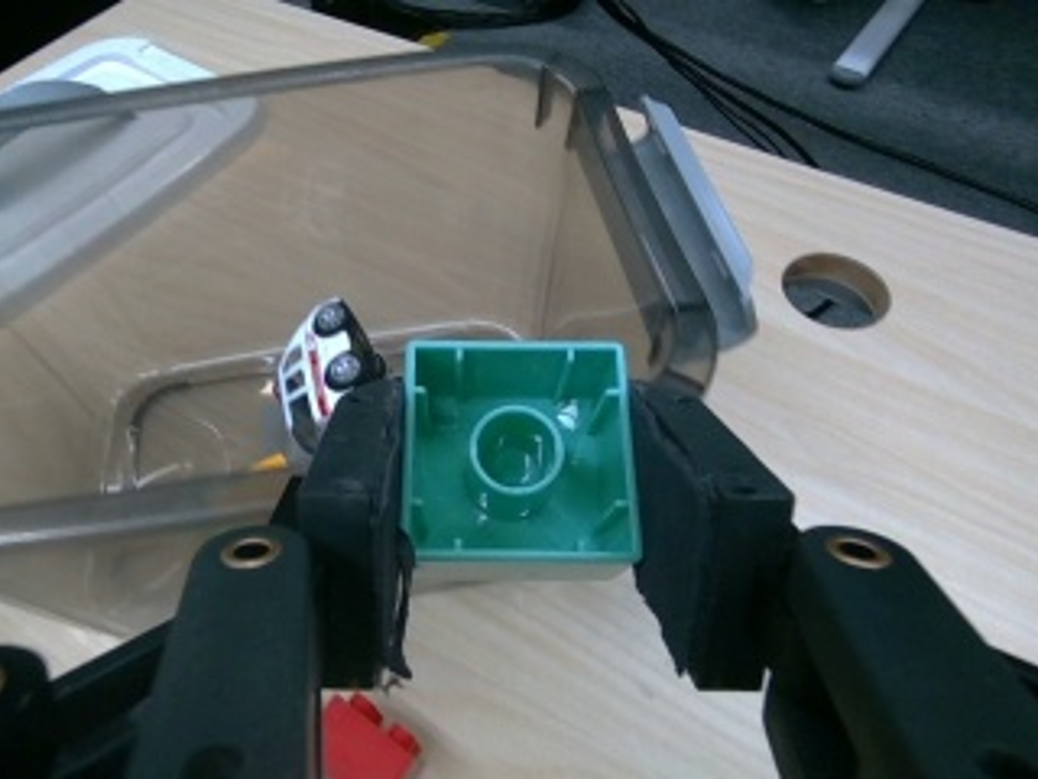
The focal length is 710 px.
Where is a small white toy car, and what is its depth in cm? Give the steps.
Location: (325, 365)
Edges: (283, 414), (359, 330)
Apparent size = √((359 − 283)² + (414 − 330)²) = 113 px
Physical size ≈ 4.5 cm
Distance from the camera = focal length × physical size ÷ apparent size = 710 × 4.5 ÷ 113 = 28.3 cm
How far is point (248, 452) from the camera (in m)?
0.306
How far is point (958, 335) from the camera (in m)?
0.322
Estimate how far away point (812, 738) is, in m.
0.066
